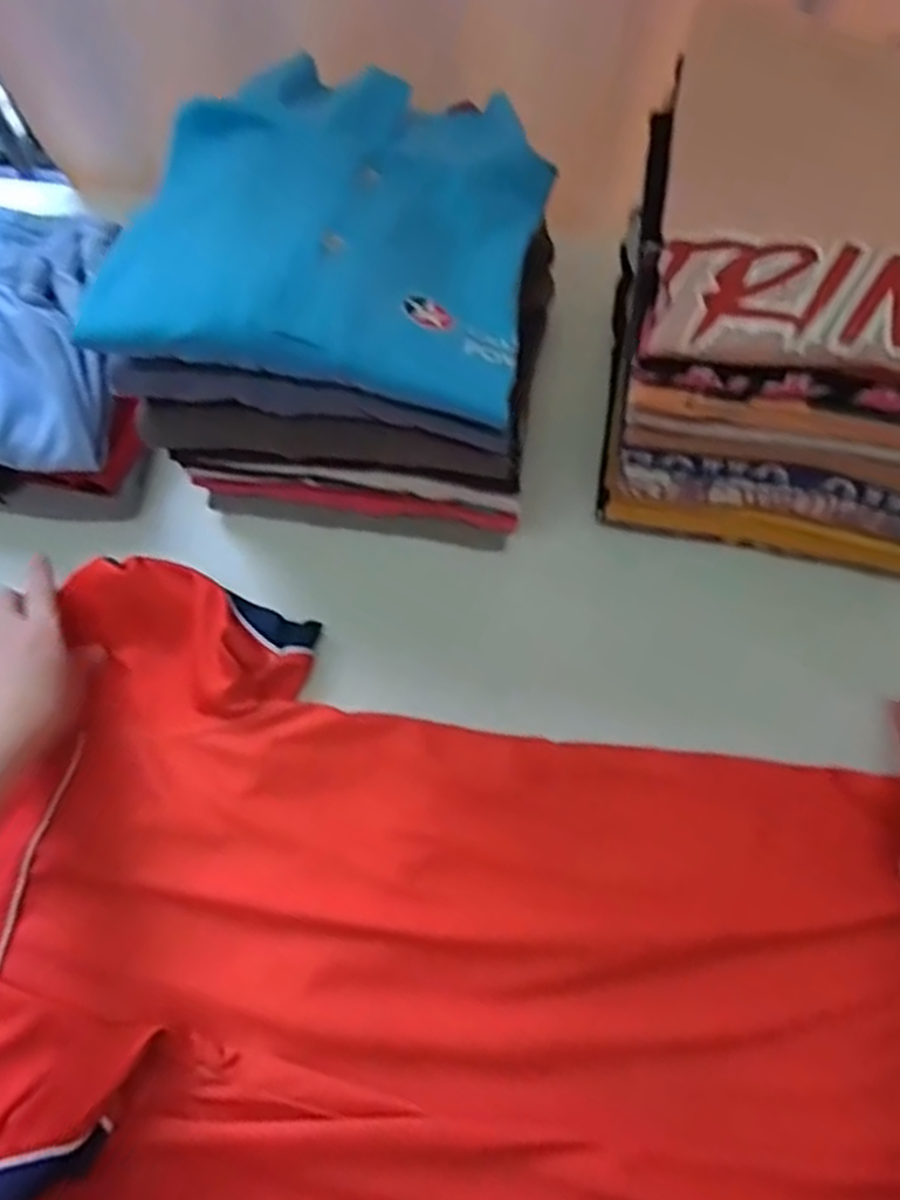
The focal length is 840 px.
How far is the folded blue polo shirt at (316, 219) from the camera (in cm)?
43.9
